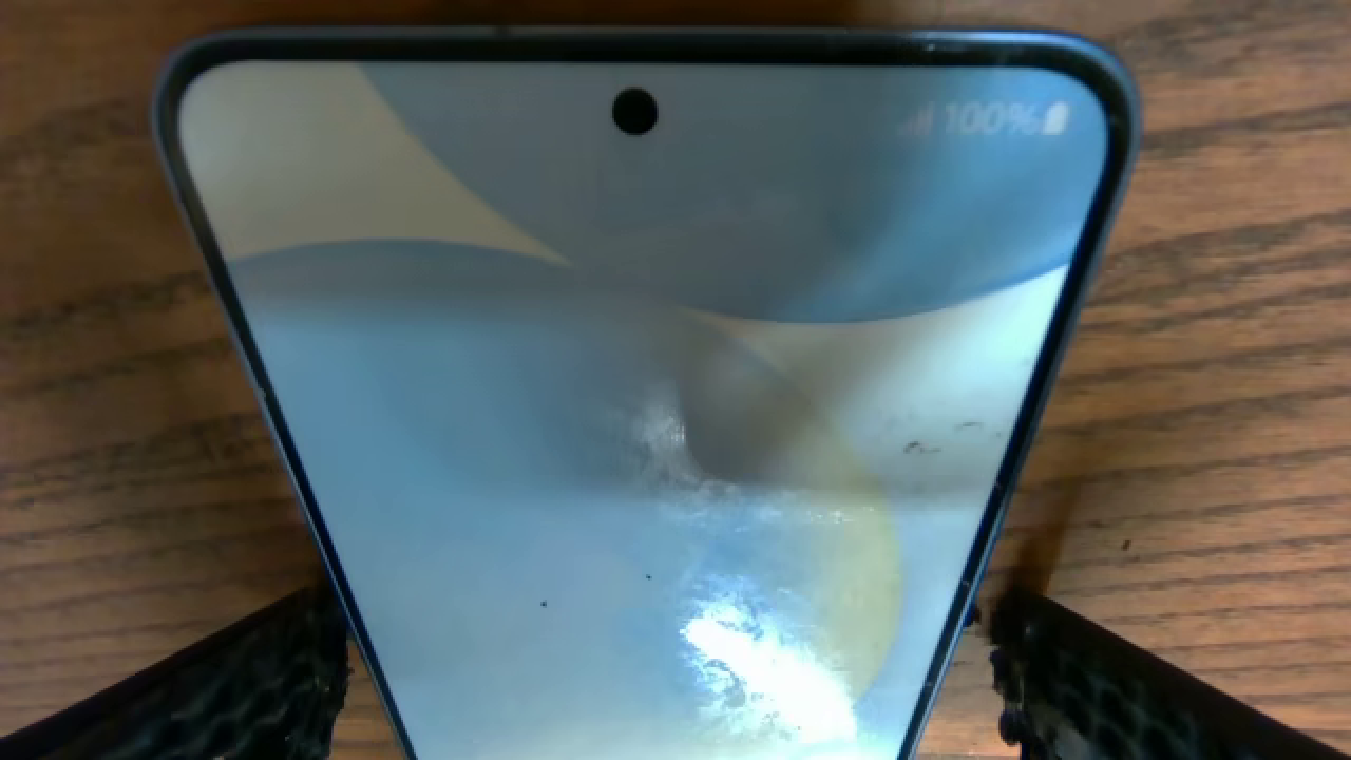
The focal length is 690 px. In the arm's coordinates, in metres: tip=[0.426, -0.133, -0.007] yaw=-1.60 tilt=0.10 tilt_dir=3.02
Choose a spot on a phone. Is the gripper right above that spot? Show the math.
Phone: at (649, 277)
Spot straight below the gripper: (670, 624)
Gap right in the picture ≈ -0.003 m
Gap up in the picture ≈ 0.053 m
Picture right, in the arm's axes = (cos(yaw), sin(yaw)) = (cos(-1.60), sin(-1.60)) = (-0.029, -1.000)
Picture up, in the arm's axes = (-sin(yaw), cos(yaw)) = (1.000, -0.029)
Move = gap right × picture right + gap up × picture up = -0.003 × (-0.029, -1.000) + 0.053 × (1.000, -0.029) = (0.053, 0.001) m
Goal = tip + move = (0.426, -0.133) + (0.053, 0.001) = (0.479, -0.132) m
Length of the move = √(0.053² + 0.001²) = 0.053 m
Lined up (within 0.02 m)? 0.053 ≥ 0.02, so no
